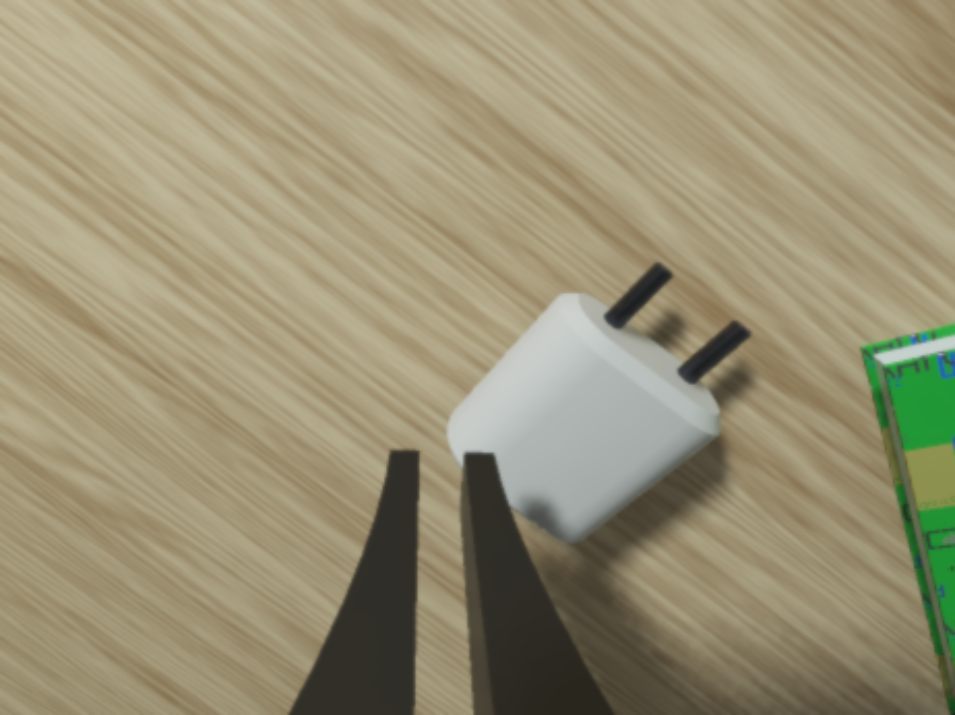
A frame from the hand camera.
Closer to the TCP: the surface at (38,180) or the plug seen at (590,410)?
It's the plug seen at (590,410).
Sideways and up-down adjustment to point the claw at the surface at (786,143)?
Move 6.5 centimeters right and 5.4 centimeters up to align with the surface at (786,143).
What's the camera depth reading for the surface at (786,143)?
The surface at (786,143) sits about 9.8 centimeters away.
